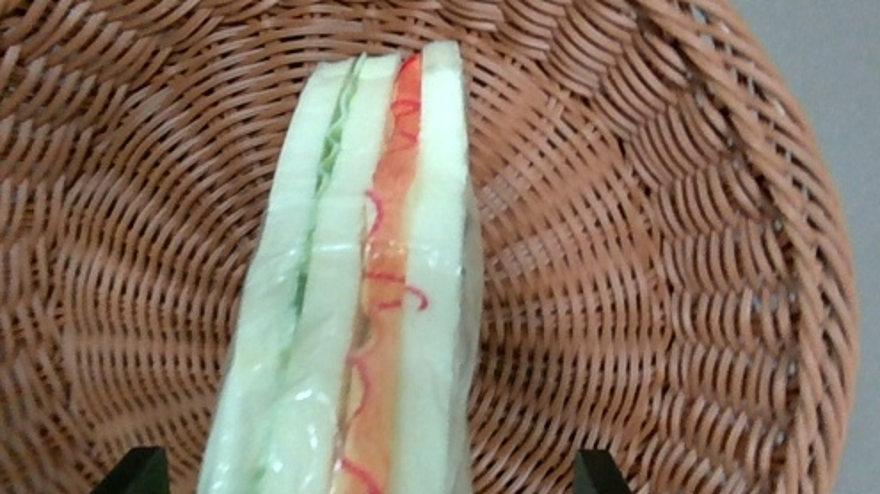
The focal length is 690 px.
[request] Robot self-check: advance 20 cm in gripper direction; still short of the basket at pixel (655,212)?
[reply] No
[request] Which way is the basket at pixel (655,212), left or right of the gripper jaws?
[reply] Right, as far as I can tell.
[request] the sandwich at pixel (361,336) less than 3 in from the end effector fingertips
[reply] Yes
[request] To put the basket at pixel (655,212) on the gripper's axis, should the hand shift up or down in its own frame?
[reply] Move the gripper up.
